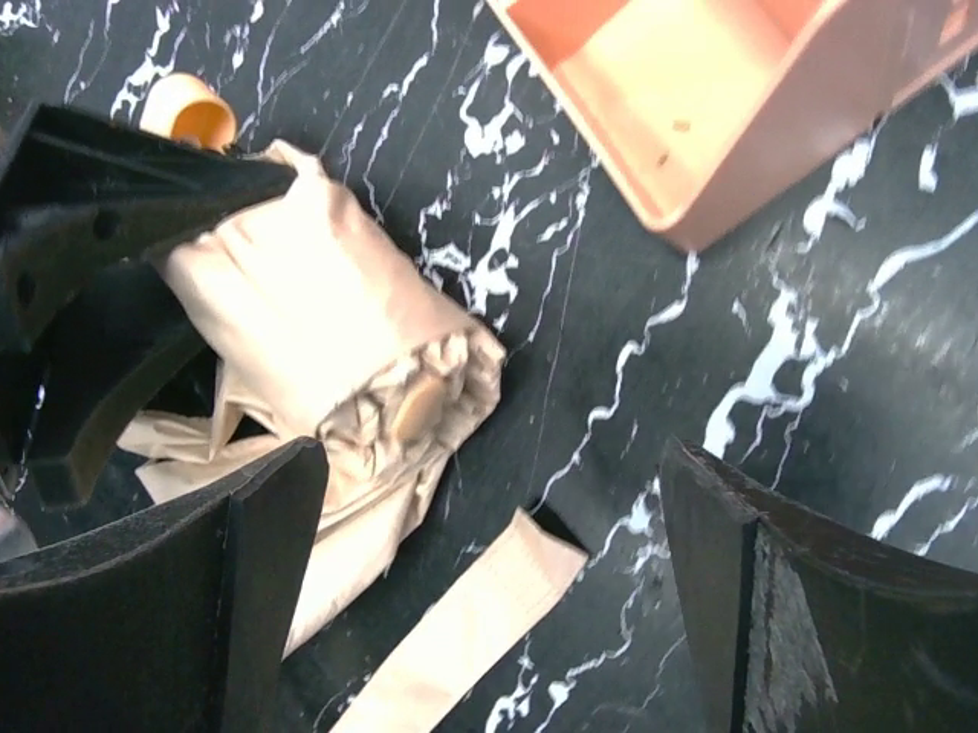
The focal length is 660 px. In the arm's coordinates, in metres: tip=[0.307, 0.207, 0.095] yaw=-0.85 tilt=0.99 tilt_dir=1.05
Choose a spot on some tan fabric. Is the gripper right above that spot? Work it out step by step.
Tan fabric: pixel (362, 362)
Where the gripper would land: (603, 434)
Error right in the image ≈ -0.050 m
Error up in the image ≈ 0.022 m
Image right, in the arm's axes = (cos(yaw), sin(yaw)) = (cos(-0.85), sin(-0.85)) = (0.660, -0.751)
Image up, in the arm's axes = (-sin(yaw), cos(yaw)) = (0.751, 0.660)
Move = error right * image right + error up * image up = -0.050 * (0.660, -0.751) + 0.022 * (0.751, 0.660) = (-0.016, 0.052) m
Goal = tip + move = (0.307, 0.207) + (-0.016, 0.052) = (0.291, 0.259) m
Length of the move = sqrt((-0.016)^2 + 0.052^2) = 0.054 m
Lined up (within 0.02 m)? 0.054 >= 0.02, so no
